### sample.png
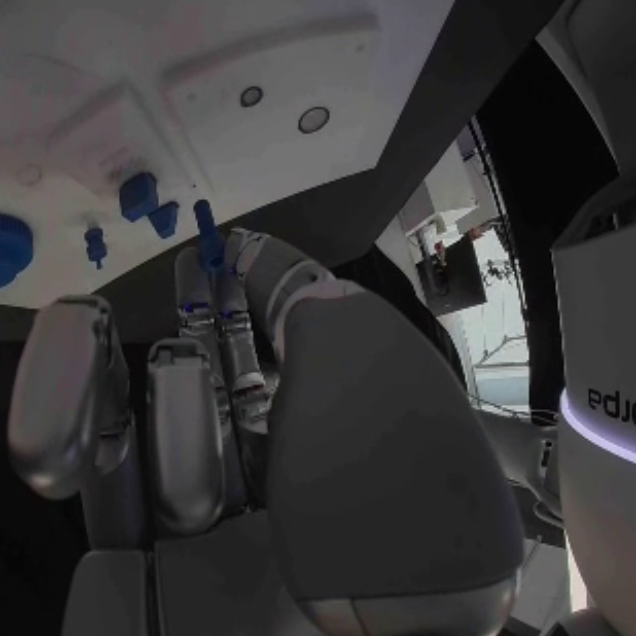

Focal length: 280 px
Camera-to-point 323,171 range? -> 249mm or so.
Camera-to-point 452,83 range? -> I'd say 185mm.
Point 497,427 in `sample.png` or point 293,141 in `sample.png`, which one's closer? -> I'd say point 293,141 in `sample.png`.
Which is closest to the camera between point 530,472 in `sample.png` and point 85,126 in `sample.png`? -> Point 85,126 in `sample.png` is nearer.
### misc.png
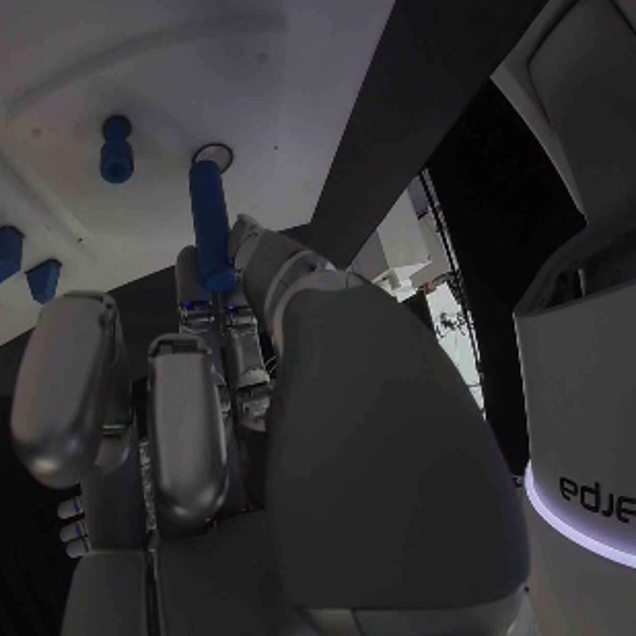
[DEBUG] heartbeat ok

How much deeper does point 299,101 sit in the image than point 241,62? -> By about 36mm.
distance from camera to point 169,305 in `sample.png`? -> The camera is 428mm from point 169,305 in `sample.png`.
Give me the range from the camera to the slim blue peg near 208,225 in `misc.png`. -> Its depth is about 118mm.
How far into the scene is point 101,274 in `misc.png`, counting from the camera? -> 168mm.
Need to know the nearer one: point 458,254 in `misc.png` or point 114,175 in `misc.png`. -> Point 114,175 in `misc.png`.
